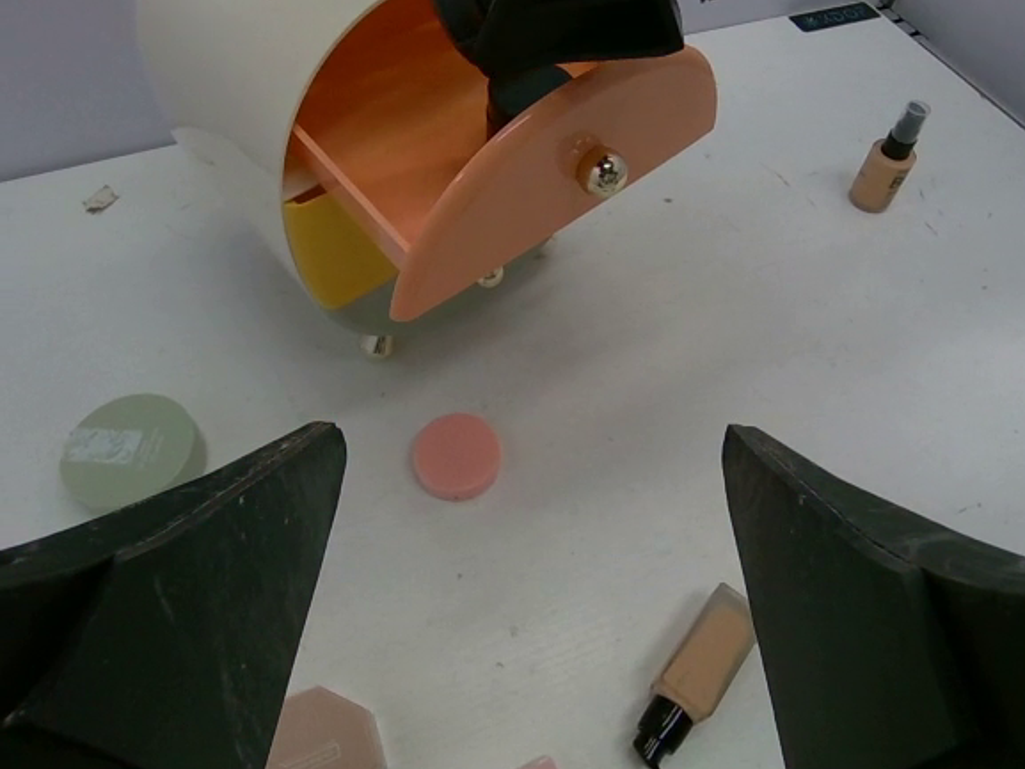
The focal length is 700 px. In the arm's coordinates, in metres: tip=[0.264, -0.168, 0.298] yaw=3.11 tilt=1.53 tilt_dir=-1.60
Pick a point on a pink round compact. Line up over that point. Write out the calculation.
Pink round compact: pixel (455, 453)
Where the gripper would land: (505, 704)
Gap right in the picture ≈ -0.039 m
Gap up in the picture ≈ 0.142 m
Picture right, in the arm's axes = (cos(yaw), sin(yaw)) = (cos(3.11), sin(3.11)) = (-1.000, 0.032)
Picture up, in the arm's axes = (-sin(yaw), cos(yaw)) = (-0.032, -1.000)
Move = gap right × picture right + gap up × picture up = -0.039 × (-1.000, 0.032) + 0.142 × (-0.032, -1.000) = (0.034, -0.143) m
Goal = tip + move = (0.264, -0.168) + (0.034, -0.143) = (0.298, -0.311) m
Length of the move = √(0.034² + (-0.143)²) = 0.147 m
Lined up before the move (within 0.02 m)? 0.147 ≥ 0.02, so no
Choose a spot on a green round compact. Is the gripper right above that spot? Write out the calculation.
Green round compact: pixel (135, 448)
Where the gripper would land: (505, 704)
Gap right in the picture ≈ -0.230 m
Gap up in the picture ≈ 0.130 m
Picture right, in the arm's axes = (cos(yaw), sin(yaw)) = (cos(3.11), sin(3.11)) = (-1.000, 0.032)
Picture up, in the arm's axes = (-sin(yaw), cos(yaw)) = (-0.032, -1.000)
Move = gap right × picture right + gap up × picture up = -0.230 × (-1.000, 0.032) + 0.130 × (-0.032, -1.000) = (0.226, -0.137) m
Goal = tip + move = (0.264, -0.168) + (0.226, -0.137) = (0.490, -0.305) m
Length of the move = √(0.226² + (-0.137)²) = 0.264 m
Lined up (within 0.02 m)? 0.264 ≥ 0.02, so no
